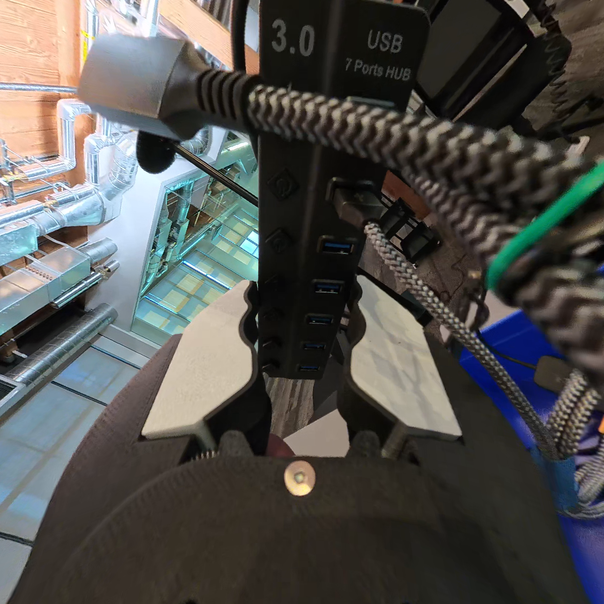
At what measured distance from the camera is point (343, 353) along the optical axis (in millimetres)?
1105

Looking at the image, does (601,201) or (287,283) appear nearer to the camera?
(601,201)

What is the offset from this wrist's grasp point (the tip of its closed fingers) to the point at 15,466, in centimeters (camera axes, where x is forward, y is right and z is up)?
(295.6, -349.9, -202.8)

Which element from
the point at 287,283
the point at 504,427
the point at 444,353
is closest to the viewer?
the point at 504,427

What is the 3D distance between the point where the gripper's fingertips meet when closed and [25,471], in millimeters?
4980

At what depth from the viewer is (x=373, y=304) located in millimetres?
104

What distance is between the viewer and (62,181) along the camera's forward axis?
248.0cm

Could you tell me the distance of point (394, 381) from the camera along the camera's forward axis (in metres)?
0.072

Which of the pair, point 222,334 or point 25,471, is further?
point 25,471

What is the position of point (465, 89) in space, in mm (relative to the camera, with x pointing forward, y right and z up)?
(1465, 946, 1228)

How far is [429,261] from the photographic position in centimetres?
199.2

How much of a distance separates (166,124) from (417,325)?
101 mm

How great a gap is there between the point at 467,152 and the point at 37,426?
518.5cm

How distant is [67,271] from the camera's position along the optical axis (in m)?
2.686

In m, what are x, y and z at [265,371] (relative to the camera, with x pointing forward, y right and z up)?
(0.152, -0.022, -0.041)

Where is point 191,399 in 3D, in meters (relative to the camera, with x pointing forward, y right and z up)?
(0.068, -0.030, -0.026)

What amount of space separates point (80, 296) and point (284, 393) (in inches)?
141.82

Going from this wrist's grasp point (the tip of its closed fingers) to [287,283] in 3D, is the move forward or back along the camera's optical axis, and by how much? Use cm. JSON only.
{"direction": "back", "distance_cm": 2.5}

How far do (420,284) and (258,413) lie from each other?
0.065 meters

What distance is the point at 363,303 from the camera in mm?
105

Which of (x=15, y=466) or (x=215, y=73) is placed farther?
(x=15, y=466)

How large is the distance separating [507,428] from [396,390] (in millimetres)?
26

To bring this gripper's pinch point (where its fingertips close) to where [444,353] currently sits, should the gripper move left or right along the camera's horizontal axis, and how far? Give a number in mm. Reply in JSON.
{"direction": "right", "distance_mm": 46}

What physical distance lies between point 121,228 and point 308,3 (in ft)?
12.791

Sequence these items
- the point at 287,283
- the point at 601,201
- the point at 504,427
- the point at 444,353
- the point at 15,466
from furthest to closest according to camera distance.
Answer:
the point at 15,466 > the point at 287,283 > the point at 444,353 > the point at 504,427 > the point at 601,201

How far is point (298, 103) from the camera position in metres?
0.060

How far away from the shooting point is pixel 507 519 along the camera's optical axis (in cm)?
4.7
